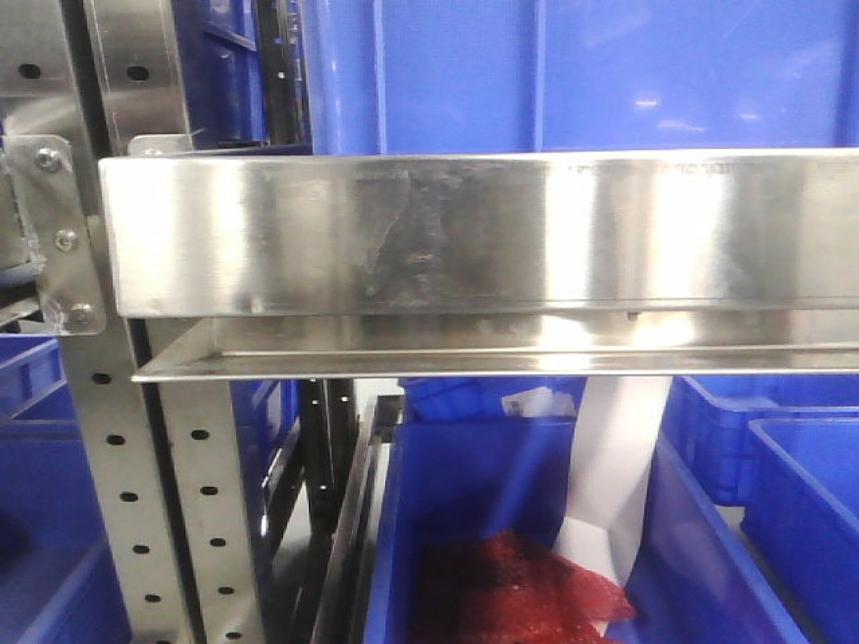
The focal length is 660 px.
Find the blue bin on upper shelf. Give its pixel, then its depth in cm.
(389, 77), 28.3 cm
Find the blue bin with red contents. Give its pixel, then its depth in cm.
(434, 482), 92.0 cm
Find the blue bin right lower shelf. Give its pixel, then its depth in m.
(800, 510), 0.802 m
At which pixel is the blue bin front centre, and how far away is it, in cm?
(54, 533), 93.6 cm
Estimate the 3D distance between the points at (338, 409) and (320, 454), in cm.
9.8
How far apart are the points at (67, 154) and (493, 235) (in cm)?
27.2
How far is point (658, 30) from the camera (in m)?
0.28
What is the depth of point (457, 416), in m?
0.95
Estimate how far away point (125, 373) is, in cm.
45.0
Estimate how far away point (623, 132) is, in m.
0.29
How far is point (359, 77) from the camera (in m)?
0.28
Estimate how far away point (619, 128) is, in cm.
28.9
